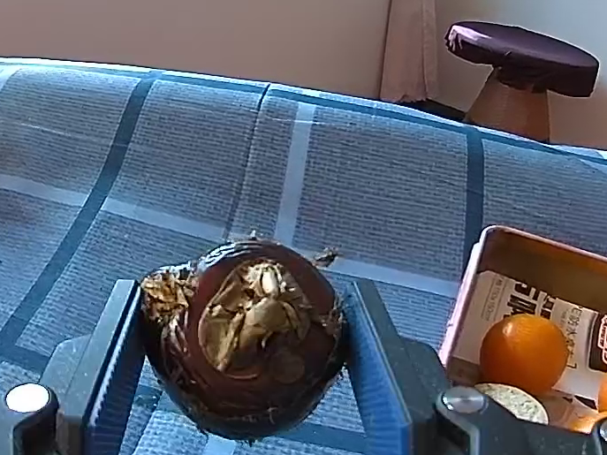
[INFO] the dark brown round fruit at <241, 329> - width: 1.6 in
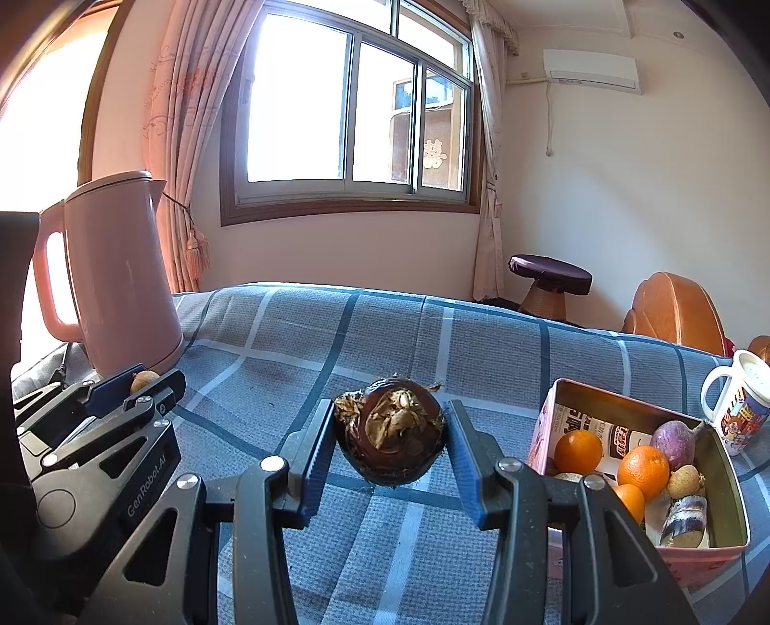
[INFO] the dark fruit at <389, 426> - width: 1.6 in
